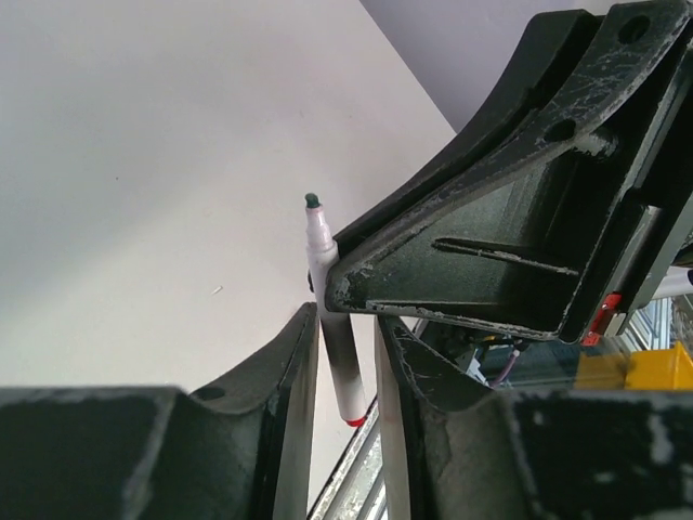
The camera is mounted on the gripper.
**What's the difference between how far the spot at pixel <416, 125> is and how far the spot at pixel <339, 496> is from the camera? Round it.**
0.23 metres

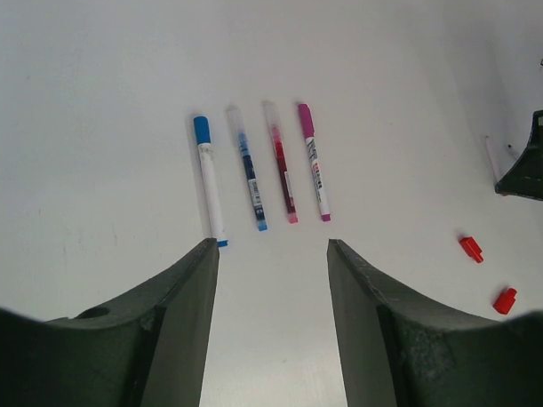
**What's the difference between how far the spot at pixel <466, 218> is and how far the spot at pixel <283, 304> is from the camera? Round it.**
0.06 metres

